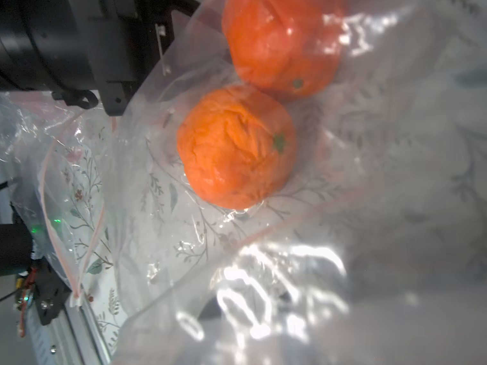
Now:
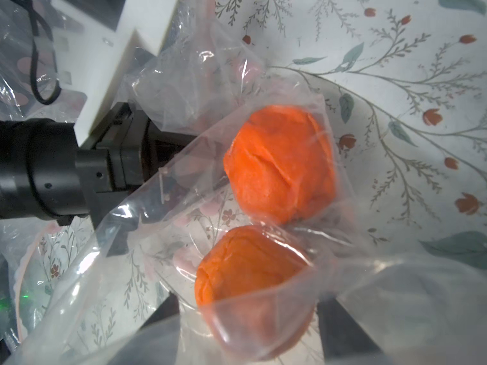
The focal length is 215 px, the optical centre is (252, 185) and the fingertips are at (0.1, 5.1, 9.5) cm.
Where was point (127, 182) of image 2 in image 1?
[119, 10]
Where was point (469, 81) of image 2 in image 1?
out of view
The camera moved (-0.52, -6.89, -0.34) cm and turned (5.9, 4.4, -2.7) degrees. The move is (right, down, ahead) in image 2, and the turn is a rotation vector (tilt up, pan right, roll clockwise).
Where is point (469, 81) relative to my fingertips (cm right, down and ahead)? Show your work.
Match in image 1: out of view, so can't triangulate
Estimated depth ≈ 14.0 cm
Right of the camera ≈ 14.2 cm
Down from the camera ≈ -6.3 cm
Offset = (right, down, depth) - fingertips = (14.2, -6.3, 14.0) - (0.1, 5.1, 9.5) = (14.1, -11.4, 4.5) cm
Would the fingertips close on that exact spot? no
